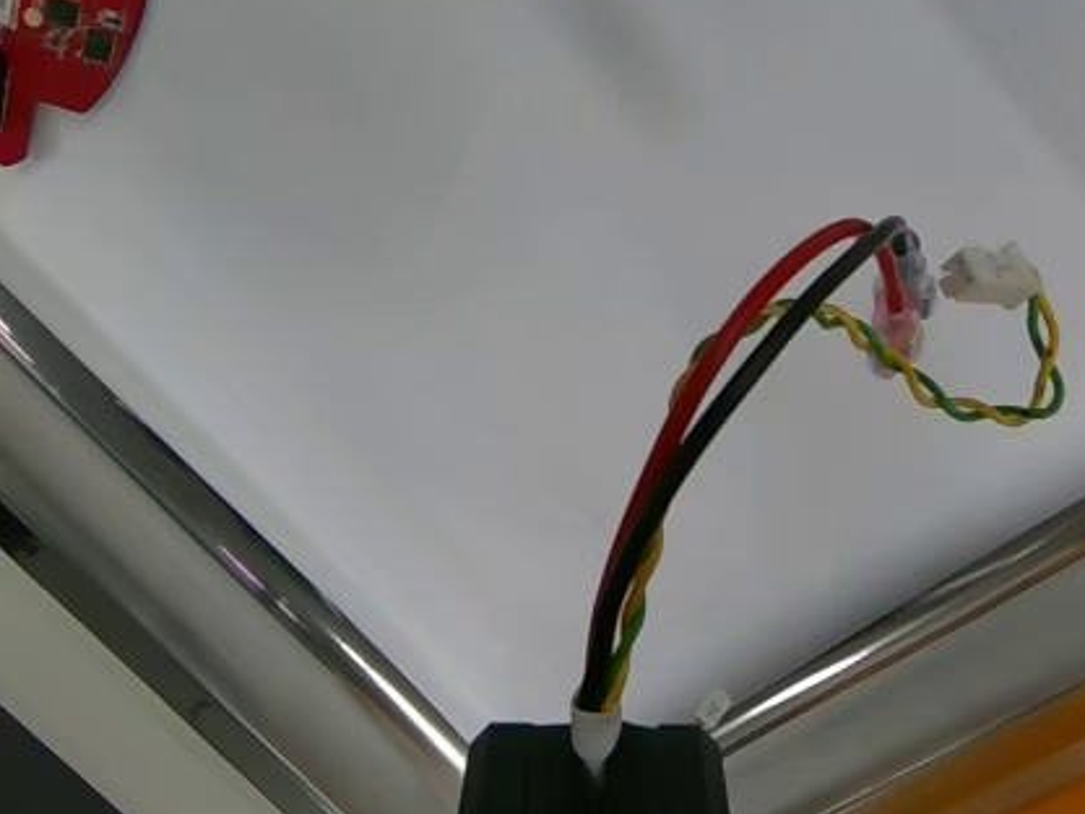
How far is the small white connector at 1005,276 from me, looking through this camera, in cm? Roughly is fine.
20 cm.
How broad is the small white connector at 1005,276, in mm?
10 mm.
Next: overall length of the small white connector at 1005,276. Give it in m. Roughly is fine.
0.02 m.
